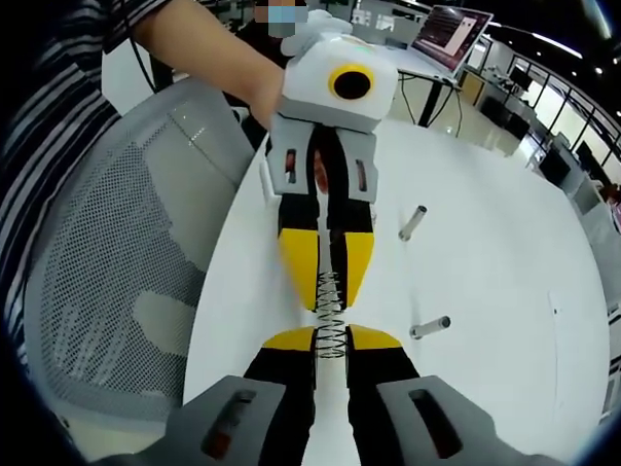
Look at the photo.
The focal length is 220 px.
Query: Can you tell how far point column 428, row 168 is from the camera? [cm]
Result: 35.9 centimeters
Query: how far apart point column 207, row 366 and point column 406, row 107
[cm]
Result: 277.6 centimeters
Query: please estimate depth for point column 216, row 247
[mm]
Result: 247 millimeters
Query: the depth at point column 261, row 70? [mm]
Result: 161 millimeters
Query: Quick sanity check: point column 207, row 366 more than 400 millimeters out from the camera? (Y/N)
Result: N
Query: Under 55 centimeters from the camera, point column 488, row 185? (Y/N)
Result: Y
